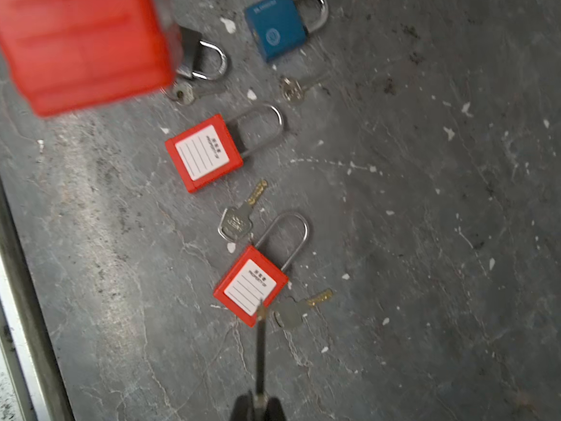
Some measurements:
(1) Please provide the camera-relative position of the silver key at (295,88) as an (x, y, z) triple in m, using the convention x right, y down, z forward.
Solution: (0.029, -0.102, 0.255)
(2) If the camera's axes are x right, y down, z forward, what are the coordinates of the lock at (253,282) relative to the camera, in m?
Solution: (-0.003, 0.038, 0.240)
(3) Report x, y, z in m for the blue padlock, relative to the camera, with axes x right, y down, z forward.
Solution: (0.012, -0.145, 0.240)
